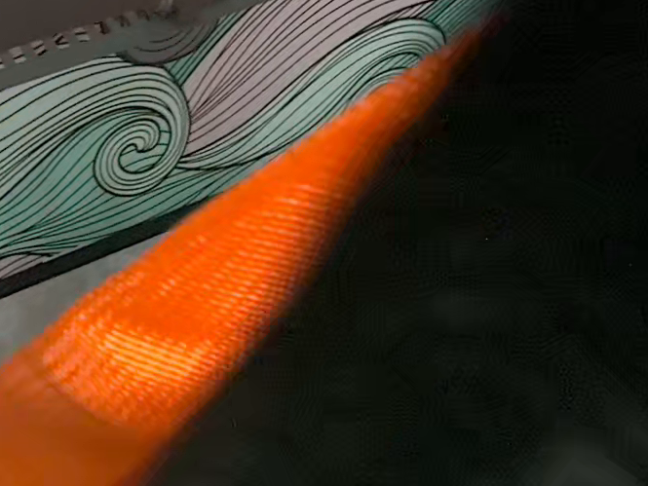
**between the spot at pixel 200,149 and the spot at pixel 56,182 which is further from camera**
spot at pixel 200,149

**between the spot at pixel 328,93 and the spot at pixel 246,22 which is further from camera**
spot at pixel 328,93

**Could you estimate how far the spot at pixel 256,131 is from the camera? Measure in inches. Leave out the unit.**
30.7

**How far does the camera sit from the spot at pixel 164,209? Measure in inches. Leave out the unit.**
30.1

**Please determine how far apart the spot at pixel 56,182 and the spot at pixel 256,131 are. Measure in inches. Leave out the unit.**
9.8

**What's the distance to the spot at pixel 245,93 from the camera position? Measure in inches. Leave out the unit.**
28.6

